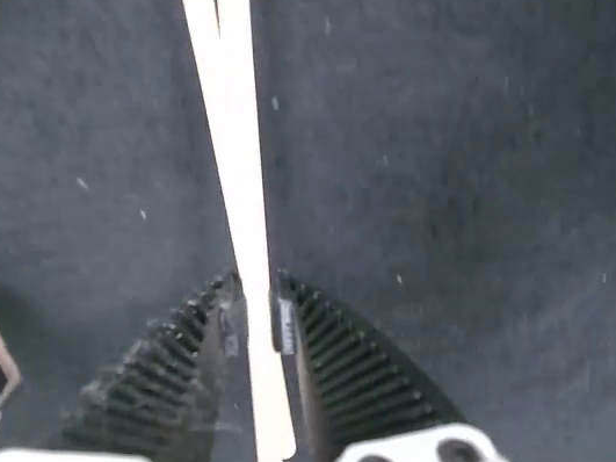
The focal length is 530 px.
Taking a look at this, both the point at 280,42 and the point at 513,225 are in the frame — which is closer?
the point at 280,42

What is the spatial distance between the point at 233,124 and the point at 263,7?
2.9 centimetres

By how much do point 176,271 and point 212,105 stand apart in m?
0.050

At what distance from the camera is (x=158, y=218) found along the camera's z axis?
143 millimetres

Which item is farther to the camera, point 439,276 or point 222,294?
point 439,276

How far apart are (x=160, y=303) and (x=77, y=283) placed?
2.4 cm

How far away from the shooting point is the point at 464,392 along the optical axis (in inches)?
7.46

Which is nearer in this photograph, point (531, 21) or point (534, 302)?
point (531, 21)

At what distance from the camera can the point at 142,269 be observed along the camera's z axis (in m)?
0.150

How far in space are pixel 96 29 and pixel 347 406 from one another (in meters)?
0.098

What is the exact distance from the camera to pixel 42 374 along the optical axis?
16.2cm

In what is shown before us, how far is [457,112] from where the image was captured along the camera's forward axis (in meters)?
0.140

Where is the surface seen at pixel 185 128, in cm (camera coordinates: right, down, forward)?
(-3.1, -2.6, 13.2)

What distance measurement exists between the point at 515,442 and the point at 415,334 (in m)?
0.072

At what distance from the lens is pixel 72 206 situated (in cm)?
13.8

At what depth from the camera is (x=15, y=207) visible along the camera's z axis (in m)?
0.136

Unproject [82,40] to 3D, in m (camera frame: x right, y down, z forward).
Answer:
(-0.052, -0.044, 0.119)

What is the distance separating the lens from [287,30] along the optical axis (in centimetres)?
12.4

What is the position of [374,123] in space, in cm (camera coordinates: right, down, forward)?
(1.7, -2.8, 13.8)

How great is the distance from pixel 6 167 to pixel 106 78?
35mm

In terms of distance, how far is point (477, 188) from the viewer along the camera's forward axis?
0.151 metres
